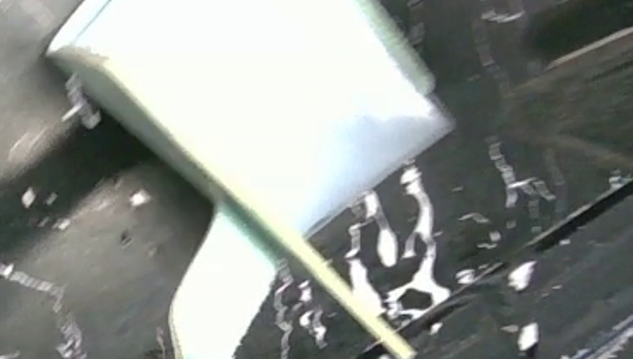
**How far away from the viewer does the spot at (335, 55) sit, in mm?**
250 mm

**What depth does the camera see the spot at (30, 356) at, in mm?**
217 mm

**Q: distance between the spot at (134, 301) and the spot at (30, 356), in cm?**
3.8 cm

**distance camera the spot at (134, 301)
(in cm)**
23.3 cm

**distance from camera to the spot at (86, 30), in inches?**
8.3 in

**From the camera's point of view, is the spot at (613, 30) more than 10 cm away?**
Yes

